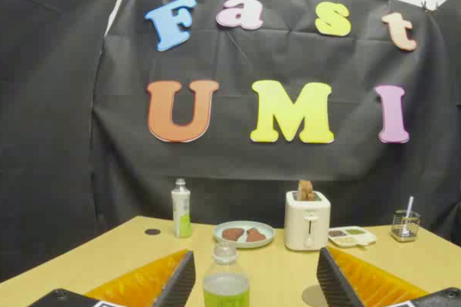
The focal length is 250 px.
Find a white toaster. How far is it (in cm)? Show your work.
Location: (307, 220)
Edges: (284, 220), (328, 222)
Size in the image = √((328 - 284)² + (222 - 220)²) = 44 px
True size ≈ 12.2 cm
Distance from the camera = focal length × true size / size in the image = 250 × 12.2 / 44 = 69.3 cm
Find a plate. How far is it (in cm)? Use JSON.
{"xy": [241, 240], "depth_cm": 68.2}
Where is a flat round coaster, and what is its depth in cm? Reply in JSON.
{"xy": [314, 296], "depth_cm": 39.1}
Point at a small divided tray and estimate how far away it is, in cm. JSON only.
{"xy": [351, 236], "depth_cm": 71.1}
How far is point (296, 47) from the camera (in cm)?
99.9
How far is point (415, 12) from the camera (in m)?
1.01
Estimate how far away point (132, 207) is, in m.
0.89
